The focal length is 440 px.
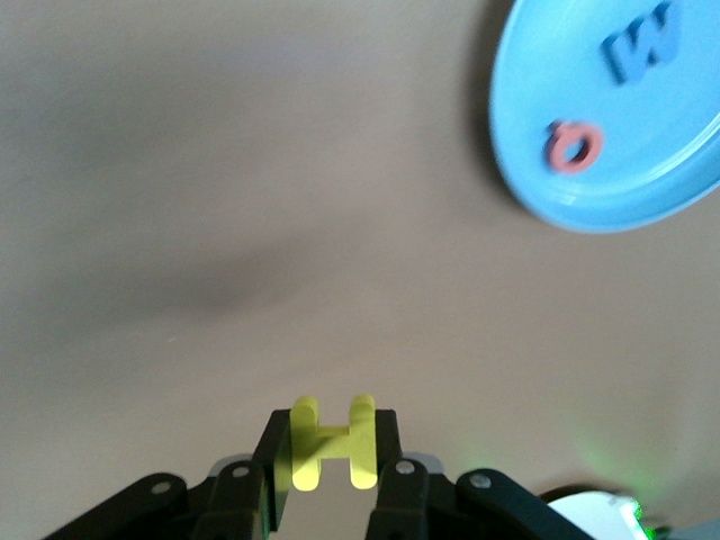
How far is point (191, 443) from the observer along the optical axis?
367 millimetres

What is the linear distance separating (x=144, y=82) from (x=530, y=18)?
7.72 inches

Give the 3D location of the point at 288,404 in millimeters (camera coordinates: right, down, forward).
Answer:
(-61, 110, 360)

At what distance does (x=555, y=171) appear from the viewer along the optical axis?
0.884ft

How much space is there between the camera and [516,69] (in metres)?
0.230

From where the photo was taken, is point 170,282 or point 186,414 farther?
point 186,414

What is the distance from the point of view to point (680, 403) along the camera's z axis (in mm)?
464

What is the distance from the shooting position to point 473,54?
0.763ft

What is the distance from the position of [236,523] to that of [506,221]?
0.257m

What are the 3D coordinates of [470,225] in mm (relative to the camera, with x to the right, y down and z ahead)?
(73, -31, 293)

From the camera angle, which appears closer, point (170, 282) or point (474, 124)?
point (474, 124)

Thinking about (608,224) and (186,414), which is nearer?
(608,224)

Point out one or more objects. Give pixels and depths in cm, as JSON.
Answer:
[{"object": "plate", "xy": [641, 114], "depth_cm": 26.2}]

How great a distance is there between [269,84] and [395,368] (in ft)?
0.765

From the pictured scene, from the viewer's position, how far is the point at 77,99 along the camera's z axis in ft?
0.698

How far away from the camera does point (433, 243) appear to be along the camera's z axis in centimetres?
29.6

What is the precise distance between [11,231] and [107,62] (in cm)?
11.4

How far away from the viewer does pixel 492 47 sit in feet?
0.764
